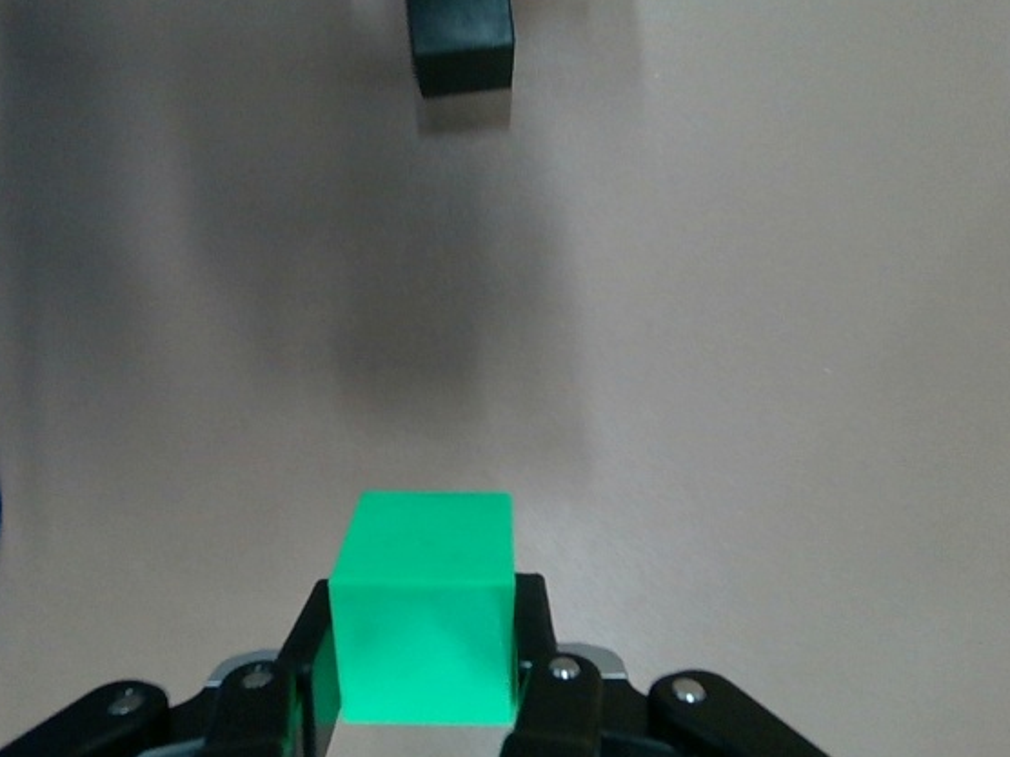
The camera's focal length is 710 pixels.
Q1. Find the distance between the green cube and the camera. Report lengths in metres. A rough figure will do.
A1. ~0.13m

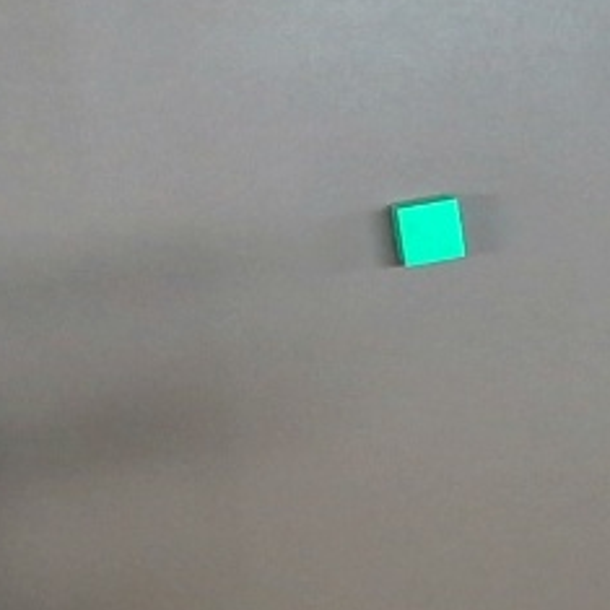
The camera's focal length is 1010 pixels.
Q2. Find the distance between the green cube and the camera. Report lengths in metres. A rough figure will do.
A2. ~0.58m

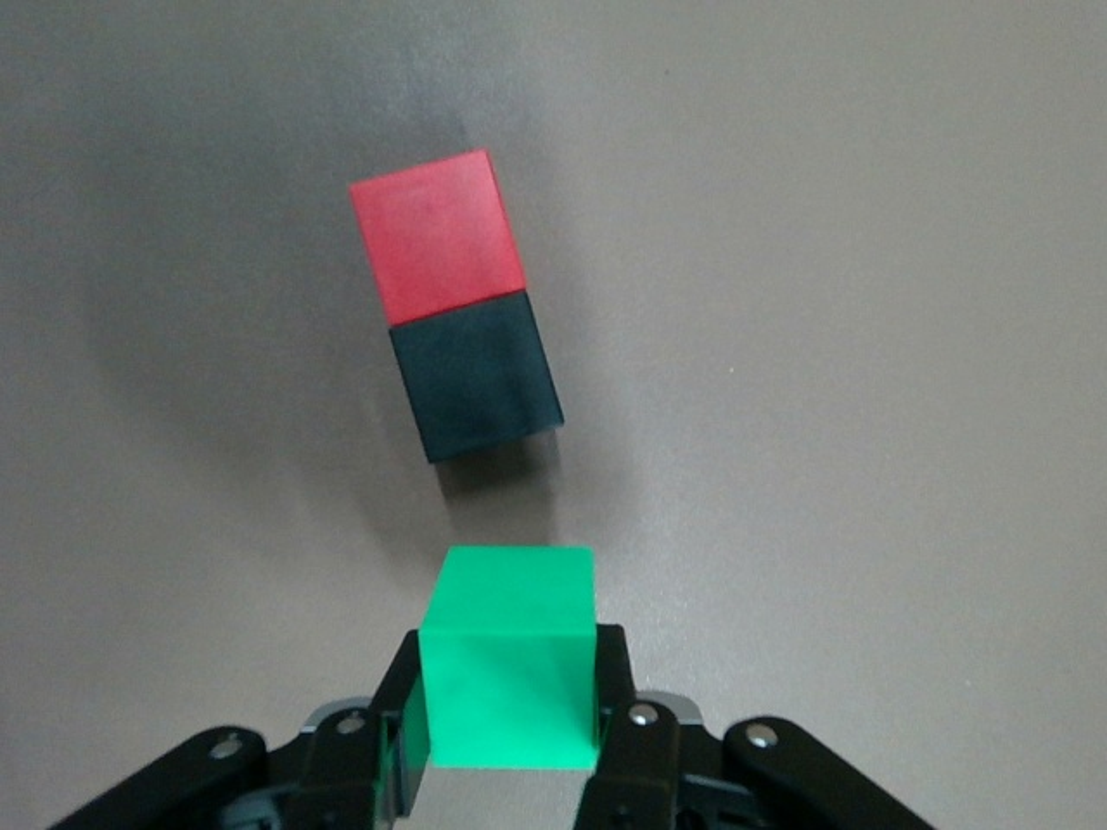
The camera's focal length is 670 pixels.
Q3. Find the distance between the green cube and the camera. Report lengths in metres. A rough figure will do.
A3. ~0.13m

